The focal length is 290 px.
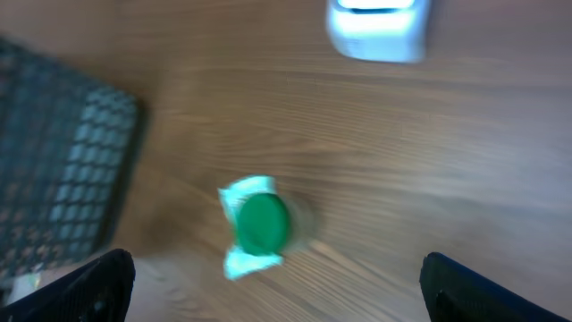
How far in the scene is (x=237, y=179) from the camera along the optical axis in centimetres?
44.2

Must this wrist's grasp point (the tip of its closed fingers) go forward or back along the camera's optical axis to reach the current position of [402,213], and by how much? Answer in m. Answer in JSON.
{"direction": "forward", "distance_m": 0.213}

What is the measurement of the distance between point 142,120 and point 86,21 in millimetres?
564

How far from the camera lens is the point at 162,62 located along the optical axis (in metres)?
0.615

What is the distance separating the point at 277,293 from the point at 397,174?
0.211m

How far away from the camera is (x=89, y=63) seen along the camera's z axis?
2.697ft

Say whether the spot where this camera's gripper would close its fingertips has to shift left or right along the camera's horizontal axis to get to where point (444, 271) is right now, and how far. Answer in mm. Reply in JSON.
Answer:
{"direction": "right", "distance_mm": 46}

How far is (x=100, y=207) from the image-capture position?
1.808 ft

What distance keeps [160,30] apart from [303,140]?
0.473m

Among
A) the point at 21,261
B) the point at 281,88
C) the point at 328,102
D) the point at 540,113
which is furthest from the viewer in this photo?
the point at 21,261

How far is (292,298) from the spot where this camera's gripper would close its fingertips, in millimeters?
296

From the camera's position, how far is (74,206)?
509 mm

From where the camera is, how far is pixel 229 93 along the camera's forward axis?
19.11 inches

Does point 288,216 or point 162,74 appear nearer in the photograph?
point 288,216

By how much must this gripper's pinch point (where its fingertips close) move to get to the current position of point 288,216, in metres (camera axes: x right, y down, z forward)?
(0.005, 0.022, 0.198)

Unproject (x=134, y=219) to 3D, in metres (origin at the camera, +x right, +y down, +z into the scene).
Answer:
(-0.293, 0.118, 0.567)

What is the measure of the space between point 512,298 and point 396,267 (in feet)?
0.849

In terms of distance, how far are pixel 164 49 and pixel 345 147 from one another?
0.478 meters

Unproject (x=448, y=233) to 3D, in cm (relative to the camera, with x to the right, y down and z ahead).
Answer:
(16.1, 7.2, 28.2)

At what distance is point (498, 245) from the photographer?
259 mm

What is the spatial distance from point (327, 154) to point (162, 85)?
1.350 feet

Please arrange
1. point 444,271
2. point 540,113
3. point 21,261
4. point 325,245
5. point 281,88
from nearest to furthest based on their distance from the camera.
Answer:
1. point 444,271
2. point 540,113
3. point 325,245
4. point 281,88
5. point 21,261

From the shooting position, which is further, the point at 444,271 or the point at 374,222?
the point at 374,222

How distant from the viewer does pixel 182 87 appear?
0.559m

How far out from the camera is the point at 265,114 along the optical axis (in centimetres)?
43.4

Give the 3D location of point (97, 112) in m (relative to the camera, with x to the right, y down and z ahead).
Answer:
(-0.320, -0.082, 0.496)

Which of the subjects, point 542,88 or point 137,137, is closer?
point 542,88
